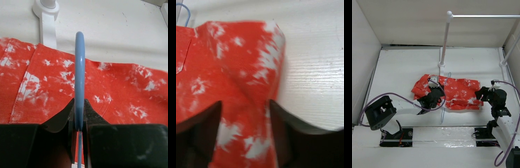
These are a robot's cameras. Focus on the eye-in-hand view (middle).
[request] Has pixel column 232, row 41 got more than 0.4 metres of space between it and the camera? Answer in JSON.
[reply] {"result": false}
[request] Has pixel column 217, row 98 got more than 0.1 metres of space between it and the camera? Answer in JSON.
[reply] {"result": true}
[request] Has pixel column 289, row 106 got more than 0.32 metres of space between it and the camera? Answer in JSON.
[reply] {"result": false}
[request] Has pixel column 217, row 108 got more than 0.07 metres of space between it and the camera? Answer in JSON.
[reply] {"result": true}
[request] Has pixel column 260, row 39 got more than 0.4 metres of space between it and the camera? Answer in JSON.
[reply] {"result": false}
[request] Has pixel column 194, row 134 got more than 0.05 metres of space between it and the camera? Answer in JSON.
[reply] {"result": true}
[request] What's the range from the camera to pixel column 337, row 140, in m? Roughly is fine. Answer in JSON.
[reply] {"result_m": 0.04}
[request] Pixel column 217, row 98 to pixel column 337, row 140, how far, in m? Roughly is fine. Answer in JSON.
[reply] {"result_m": 0.18}
